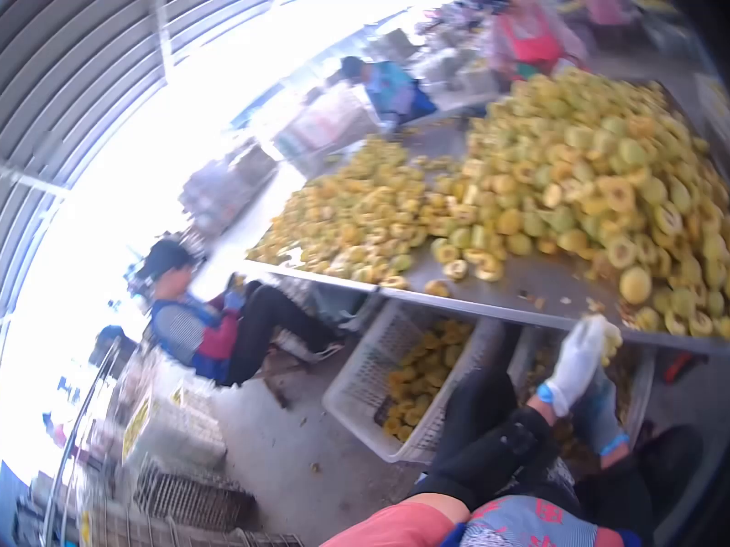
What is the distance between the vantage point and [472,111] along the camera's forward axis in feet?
3.796

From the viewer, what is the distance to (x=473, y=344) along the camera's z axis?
2.295 ft

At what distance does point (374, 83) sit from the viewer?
1.494 m

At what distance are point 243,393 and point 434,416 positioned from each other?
4.602 feet

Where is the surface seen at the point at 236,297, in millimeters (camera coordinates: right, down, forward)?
(-589, 114, 1200)

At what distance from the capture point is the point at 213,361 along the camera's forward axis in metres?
0.982

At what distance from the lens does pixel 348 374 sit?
86.6 centimetres

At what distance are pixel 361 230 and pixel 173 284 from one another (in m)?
0.766

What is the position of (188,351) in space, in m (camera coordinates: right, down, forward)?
(-0.701, 0.319, 0.934)

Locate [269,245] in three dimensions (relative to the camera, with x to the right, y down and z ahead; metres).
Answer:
(-0.524, -0.152, 1.480)

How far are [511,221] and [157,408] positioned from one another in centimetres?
185.6

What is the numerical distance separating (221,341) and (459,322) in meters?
0.938

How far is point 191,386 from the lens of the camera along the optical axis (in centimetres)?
201.8

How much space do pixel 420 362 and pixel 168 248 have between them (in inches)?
39.96

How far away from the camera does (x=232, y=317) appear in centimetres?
112.1

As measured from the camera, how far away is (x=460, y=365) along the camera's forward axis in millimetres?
674

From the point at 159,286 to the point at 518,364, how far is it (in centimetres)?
124.7

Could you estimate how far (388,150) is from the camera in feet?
4.519
